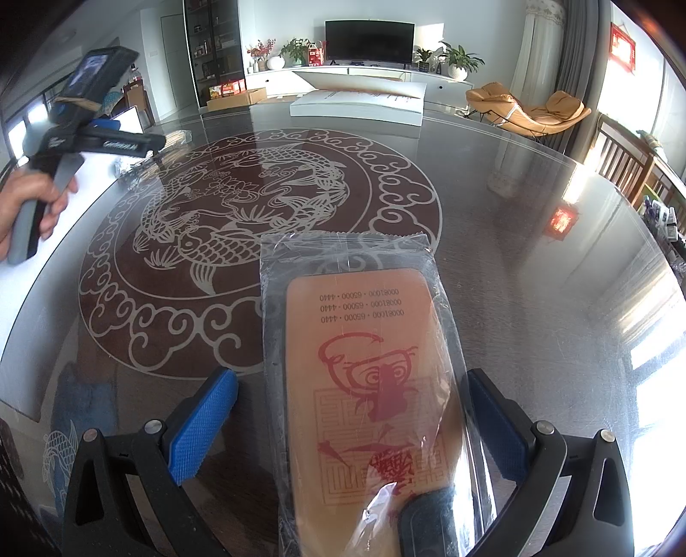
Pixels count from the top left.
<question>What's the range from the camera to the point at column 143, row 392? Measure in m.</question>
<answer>The camera is 0.114 m from the point at column 143, row 392.</answer>
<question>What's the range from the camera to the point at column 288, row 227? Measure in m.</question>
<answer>The camera is 0.190 m from the point at column 288, row 227.</answer>
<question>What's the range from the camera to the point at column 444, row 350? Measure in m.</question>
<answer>The camera is 0.106 m from the point at column 444, row 350.</answer>
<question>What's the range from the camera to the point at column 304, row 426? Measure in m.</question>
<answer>The camera is 0.087 m from the point at column 304, row 426.</answer>
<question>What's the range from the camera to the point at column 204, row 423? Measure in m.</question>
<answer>The camera is 0.077 m from the point at column 204, row 423.</answer>
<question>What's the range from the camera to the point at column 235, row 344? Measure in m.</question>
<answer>The camera is 0.135 m from the point at column 235, row 344.</answer>
